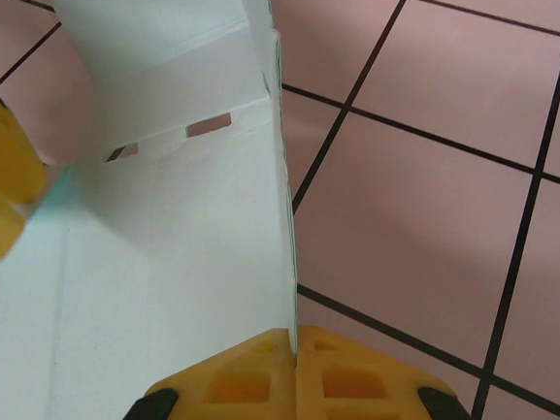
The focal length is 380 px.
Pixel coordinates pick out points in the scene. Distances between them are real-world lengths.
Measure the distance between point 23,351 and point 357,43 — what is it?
0.224 m

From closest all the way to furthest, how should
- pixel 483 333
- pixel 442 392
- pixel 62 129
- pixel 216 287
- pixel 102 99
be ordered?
1. pixel 442 392
2. pixel 216 287
3. pixel 483 333
4. pixel 102 99
5. pixel 62 129

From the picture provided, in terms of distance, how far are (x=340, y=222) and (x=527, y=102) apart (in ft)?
0.406

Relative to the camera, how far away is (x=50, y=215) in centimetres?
16.5

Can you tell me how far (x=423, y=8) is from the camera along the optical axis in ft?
0.771

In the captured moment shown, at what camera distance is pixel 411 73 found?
0.701 ft

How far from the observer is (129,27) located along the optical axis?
16.9cm

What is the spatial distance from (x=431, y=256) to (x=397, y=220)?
0.86 inches

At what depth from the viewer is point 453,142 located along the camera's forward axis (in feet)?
0.633

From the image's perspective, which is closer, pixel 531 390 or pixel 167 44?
pixel 531 390

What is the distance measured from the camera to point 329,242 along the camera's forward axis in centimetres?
17.5

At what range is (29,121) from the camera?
0.218 metres

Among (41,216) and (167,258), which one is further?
(41,216)

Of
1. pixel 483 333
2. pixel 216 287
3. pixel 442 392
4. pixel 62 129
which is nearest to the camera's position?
pixel 442 392

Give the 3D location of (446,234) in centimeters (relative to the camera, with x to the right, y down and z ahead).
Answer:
(7.6, 1.1, 17.2)

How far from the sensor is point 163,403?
0.060 metres

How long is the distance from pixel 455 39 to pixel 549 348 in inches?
6.79

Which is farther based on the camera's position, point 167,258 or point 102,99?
point 102,99

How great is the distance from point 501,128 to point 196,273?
0.168 m

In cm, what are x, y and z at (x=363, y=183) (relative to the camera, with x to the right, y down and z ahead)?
(4.1, -1.3, 18.6)

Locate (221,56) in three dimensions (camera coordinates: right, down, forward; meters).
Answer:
(-0.025, -0.065, 0.161)

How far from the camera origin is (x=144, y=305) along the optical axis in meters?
0.137

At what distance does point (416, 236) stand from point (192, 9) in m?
0.138
